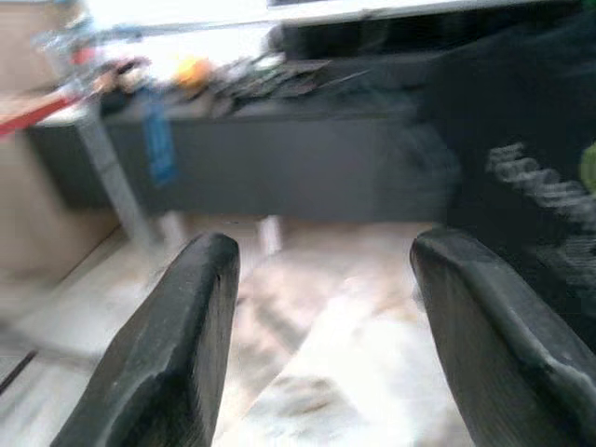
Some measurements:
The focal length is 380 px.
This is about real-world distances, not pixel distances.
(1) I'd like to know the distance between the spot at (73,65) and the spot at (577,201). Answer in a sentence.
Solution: A string stretched from the spot at (73,65) to the spot at (577,201) would measure 84.4 centimeters.
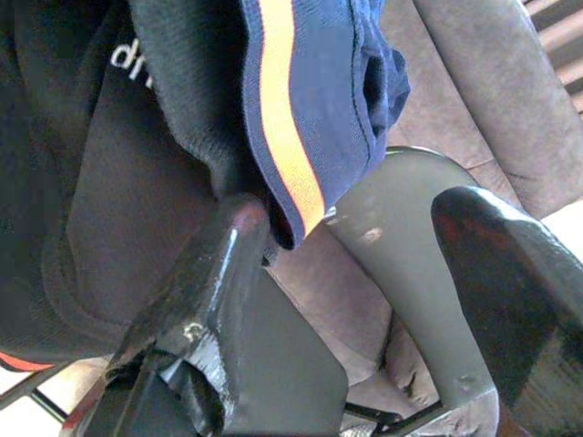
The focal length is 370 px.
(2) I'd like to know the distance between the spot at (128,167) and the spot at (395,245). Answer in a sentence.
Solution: A string stretched from the spot at (128,167) to the spot at (395,245) would measure 45.2 centimeters.
